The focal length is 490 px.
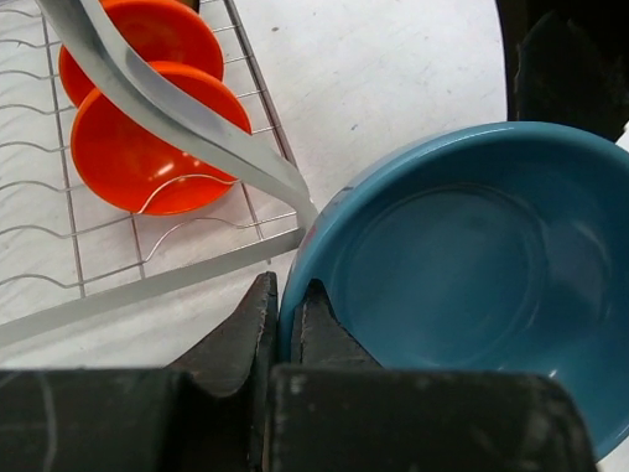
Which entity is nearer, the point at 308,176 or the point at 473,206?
the point at 473,206

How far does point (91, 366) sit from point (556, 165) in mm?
328

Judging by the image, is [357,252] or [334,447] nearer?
[334,447]

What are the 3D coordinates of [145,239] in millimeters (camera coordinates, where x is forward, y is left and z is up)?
(384, 134, -3)

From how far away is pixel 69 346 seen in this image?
350mm

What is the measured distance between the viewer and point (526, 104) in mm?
167

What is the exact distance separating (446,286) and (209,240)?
252 mm

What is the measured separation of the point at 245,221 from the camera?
1.280 ft

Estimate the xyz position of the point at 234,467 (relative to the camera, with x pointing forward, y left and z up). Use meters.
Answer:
(0.061, 0.010, -0.029)

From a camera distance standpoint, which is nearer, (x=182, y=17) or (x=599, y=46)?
(x=599, y=46)

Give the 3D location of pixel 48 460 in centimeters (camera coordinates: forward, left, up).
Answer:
(3.1, 1.7, -1.4)

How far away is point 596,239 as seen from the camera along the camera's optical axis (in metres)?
0.153

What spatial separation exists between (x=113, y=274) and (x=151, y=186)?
0.083 m

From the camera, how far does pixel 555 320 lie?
6.62 inches

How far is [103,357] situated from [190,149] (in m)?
0.239

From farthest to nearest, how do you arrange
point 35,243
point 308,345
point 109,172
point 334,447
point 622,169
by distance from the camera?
point 35,243 > point 109,172 > point 622,169 > point 308,345 > point 334,447

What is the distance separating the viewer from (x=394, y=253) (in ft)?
0.528

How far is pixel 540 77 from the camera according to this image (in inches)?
6.54

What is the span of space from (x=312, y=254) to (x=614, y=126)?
13.3 centimetres

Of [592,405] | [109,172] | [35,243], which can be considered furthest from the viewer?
[35,243]

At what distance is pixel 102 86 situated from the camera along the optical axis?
0.132 meters

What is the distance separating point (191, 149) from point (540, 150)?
11.1 centimetres

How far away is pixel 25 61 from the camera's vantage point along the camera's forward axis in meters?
0.462
